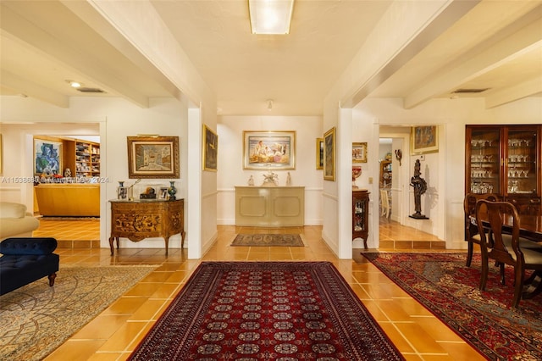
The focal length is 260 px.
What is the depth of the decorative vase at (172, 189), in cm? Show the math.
Edge pixels: (172, 181), (171, 200)
Actual span ≈ 31.8 cm
Apparent span = sqrt((172 - 171)^2 + (200 - 181)^2) = 19 px
Distance from the camera = focal length * actual span / apparent span = 260 * 31.8 / 19 = 435.2 cm
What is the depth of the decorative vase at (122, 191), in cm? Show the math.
Edge pixels: (122, 181), (122, 199)
Actual span ≈ 30.9 cm
Apparent span = 199 - 181 = 18 px
Distance from the camera = focal length * actual span / apparent span = 260 * 30.9 / 18 = 446.3 cm
